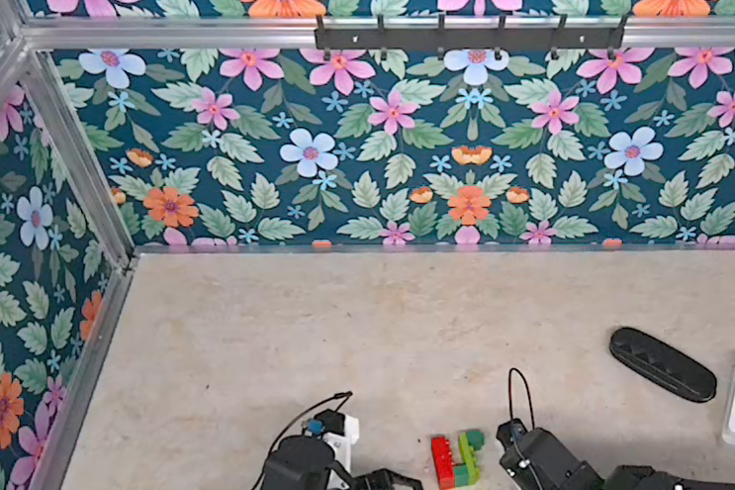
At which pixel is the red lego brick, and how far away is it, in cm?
(442, 457), 95.5 cm
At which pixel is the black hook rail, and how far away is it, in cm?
(382, 39), 93.7 cm
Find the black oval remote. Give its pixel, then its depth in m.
(645, 356), 1.045 m
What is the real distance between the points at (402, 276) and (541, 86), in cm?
36.9
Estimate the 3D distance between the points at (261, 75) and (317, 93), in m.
0.079
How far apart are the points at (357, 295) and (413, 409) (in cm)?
23.6
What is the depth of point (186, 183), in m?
1.156
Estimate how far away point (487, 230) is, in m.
1.239
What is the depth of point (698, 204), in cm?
119.8
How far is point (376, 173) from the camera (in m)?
1.151
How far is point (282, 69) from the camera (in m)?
1.008
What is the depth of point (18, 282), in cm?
99.0
